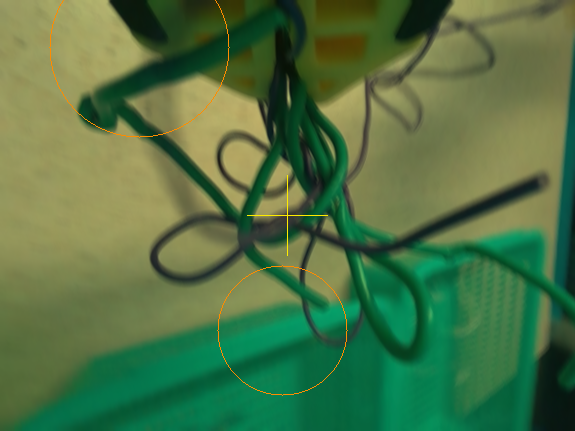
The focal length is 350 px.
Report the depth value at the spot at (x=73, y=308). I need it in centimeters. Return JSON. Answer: {"result_cm": 25.0}
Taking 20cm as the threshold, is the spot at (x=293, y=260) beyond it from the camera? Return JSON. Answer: {"result": true}
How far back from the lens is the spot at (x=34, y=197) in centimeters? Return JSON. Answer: {"result_cm": 22.9}
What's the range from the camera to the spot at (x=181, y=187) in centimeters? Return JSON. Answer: {"result_cm": 28.1}
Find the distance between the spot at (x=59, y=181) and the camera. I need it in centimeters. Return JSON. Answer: {"result_cm": 23.6}
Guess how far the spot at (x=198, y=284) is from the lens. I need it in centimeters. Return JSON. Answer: {"result_cm": 29.9}
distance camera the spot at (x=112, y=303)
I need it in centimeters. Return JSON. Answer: {"result_cm": 26.4}
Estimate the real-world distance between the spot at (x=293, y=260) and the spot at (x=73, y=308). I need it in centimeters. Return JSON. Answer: {"result_cm": 19.0}
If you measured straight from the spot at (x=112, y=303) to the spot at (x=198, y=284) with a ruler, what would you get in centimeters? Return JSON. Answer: {"result_cm": 6.7}
